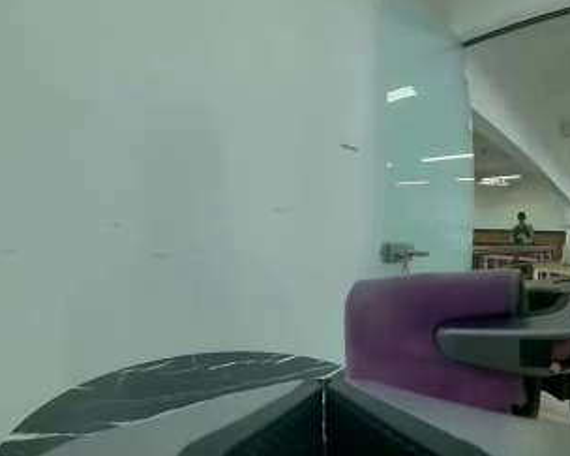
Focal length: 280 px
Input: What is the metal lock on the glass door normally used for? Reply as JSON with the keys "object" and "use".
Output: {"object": "lock", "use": "keeping the door securely closed"}
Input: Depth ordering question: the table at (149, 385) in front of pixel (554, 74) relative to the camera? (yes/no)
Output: Yes.
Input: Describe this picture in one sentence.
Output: An indoor view shows a dark marble-patterned surface in front of a pale wall, with a purple object on the right, a glass door with a lock, and a person in the room beyond.
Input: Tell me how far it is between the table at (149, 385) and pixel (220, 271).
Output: 0.36 metres.
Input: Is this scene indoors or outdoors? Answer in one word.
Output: Indoors
